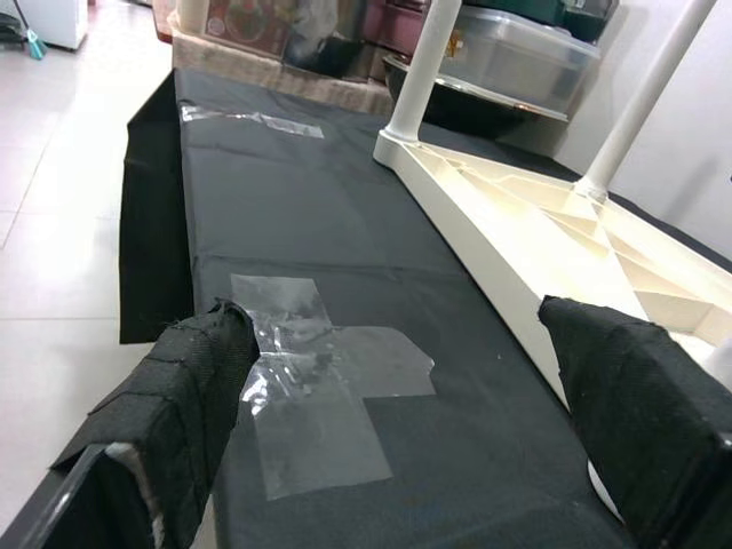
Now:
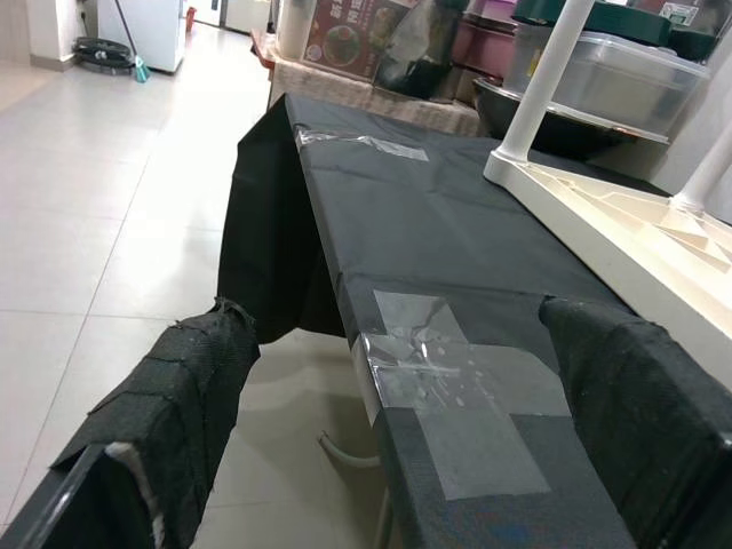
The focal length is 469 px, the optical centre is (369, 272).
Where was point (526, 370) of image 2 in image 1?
[391, 349]
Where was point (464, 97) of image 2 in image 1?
[379, 76]
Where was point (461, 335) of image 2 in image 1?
[324, 318]
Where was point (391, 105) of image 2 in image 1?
[303, 84]
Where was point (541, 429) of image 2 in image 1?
[395, 411]
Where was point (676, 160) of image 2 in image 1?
[576, 139]
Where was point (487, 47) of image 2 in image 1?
[399, 25]
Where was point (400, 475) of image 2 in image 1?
[221, 477]
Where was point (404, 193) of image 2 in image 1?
[291, 172]
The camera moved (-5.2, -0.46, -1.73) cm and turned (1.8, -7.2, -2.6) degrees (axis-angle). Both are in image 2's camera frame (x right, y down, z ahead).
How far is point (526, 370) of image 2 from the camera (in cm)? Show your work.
Match in image 1: (391, 349)
Lens distortion: small
With the camera's turn undone = (391, 349) rotated by (-1.8, 7.2, 2.6) degrees = (447, 368)
Parallax in x = 447 - 526 = -79 px
Pixels from centre = 447 - 369 = 78 px
Depth = (focal length * move right - pixels from centre * move ahead) / parallax = (469 * (-5.2) - 78 * (-1.73)) / (-79) = (-2438.8 - (-134.94)) / (-79) = -2303.86 / (-79) = 29.2 cm
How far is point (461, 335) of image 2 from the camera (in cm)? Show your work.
Match in image 1: (324, 318)
Lens distortion: small
With the camera's turn undone = (324, 318) rotated by (-1.8, 7.2, 2.6) degrees = (381, 332)
Parallax in x = 381 - 461 = -80 px
Pixels from centre = 381 - 369 = 12 px
Depth = (focal length * move right - pixels from centre * move ahead) / parallax = (469 * (-5.2) - 12 * (-1.73)) / (-80) = (-2438.8 - (-20.76)) / (-80) = -2418.04 / (-80) = 30.2 cm
